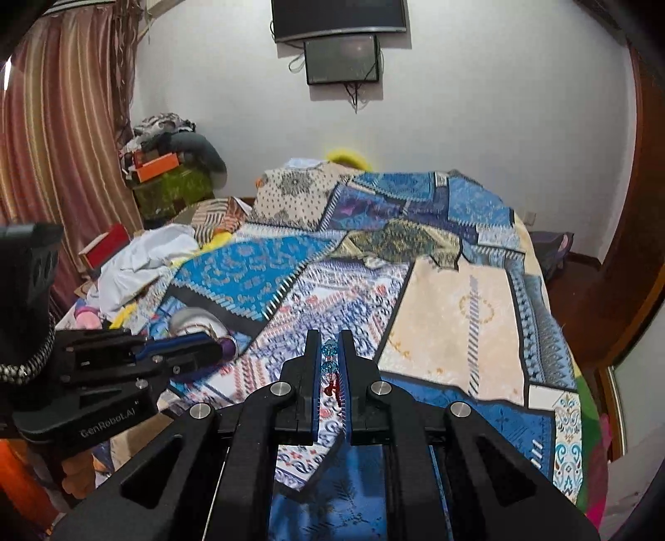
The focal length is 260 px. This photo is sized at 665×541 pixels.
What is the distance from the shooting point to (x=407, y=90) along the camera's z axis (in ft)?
3.475

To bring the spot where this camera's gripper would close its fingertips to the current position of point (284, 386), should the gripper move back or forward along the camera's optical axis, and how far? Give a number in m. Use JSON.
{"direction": "back", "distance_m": 0.054}

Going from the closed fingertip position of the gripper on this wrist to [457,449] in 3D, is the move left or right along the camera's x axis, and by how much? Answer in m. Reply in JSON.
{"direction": "right", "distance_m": 0.035}

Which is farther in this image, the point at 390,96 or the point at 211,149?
the point at 211,149

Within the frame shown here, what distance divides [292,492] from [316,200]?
64.6 cm

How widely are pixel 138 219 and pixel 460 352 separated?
6.602 feet

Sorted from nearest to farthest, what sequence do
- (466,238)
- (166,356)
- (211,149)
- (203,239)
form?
(166,356) < (466,238) < (203,239) < (211,149)

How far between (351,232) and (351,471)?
457mm

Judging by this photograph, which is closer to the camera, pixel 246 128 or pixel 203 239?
pixel 203 239

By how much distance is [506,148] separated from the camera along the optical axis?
41.68 inches

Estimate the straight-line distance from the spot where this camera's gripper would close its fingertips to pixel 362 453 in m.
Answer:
0.093

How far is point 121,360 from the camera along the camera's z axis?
128 millimetres

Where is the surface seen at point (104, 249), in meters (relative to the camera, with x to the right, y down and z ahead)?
(-1.041, -0.121, 0.883)

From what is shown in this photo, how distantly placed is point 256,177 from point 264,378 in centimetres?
166.7

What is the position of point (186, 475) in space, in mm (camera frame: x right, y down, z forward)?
(-32, 47, 40)

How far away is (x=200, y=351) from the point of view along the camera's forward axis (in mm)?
147

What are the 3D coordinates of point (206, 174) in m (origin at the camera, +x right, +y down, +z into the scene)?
(-0.856, -0.739, 1.636)

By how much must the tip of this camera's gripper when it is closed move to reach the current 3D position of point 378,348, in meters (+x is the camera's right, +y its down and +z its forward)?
(0.052, 0.036, 0.115)

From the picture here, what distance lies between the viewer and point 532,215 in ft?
4.024

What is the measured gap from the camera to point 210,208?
3.588 ft

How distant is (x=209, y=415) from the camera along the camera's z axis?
61 mm

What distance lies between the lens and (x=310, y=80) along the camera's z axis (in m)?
1.099

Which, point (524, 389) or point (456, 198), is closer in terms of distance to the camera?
point (524, 389)

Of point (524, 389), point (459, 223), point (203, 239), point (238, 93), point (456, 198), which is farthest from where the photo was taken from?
point (238, 93)

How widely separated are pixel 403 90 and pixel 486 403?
1.444 meters

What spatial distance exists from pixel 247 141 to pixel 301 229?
4.054 ft

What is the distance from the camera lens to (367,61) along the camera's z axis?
95.7cm
